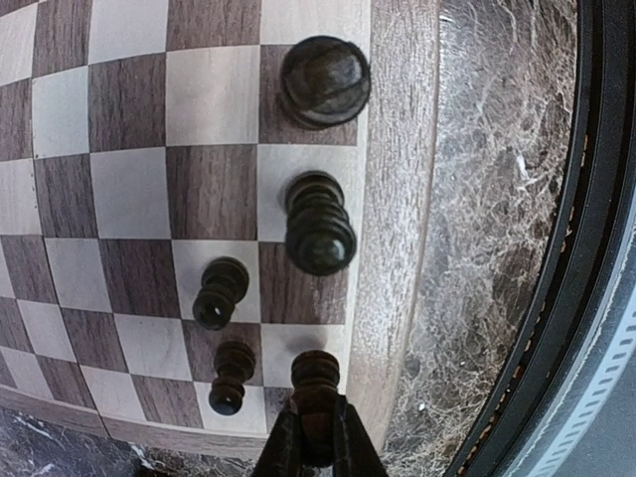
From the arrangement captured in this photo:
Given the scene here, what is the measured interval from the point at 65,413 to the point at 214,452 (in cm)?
8.7

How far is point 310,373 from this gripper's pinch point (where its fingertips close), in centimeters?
1.6

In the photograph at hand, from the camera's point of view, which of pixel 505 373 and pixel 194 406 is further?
pixel 505 373

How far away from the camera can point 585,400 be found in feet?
0.556

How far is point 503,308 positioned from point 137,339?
0.541ft

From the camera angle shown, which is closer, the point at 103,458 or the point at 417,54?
the point at 417,54

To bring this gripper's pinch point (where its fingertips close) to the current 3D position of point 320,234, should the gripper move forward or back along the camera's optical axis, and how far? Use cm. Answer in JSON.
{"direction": "back", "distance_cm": 3.3}

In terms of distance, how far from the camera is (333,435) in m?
0.081

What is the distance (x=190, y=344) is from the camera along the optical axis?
0.120 meters

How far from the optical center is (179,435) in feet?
0.453

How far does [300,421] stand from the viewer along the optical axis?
8.3cm

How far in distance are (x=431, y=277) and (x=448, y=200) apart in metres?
0.034

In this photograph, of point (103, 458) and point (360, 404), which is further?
point (103, 458)

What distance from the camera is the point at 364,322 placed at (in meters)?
0.118

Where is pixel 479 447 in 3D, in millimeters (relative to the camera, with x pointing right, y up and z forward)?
(116, -142, 183)

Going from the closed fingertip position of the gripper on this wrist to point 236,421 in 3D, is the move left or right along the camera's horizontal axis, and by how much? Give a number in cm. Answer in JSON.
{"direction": "left", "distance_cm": 3.5}

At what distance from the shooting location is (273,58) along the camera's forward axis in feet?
0.298

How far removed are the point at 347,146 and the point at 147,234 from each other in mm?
71

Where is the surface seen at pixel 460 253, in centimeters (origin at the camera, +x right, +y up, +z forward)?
(6.5, -0.6, 13.7)

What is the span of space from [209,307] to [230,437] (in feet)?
0.296

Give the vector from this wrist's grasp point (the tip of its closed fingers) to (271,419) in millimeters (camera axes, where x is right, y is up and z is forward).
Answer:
(-19, -24, 41)

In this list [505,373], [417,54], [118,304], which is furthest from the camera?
[505,373]

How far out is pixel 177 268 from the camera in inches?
4.36

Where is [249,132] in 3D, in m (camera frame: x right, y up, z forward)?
(-0.018, 0.032, 0.098)

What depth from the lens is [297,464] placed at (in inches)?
2.66

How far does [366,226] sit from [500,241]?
0.072m

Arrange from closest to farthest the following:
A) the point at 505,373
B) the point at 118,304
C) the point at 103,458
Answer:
the point at 118,304 < the point at 505,373 < the point at 103,458
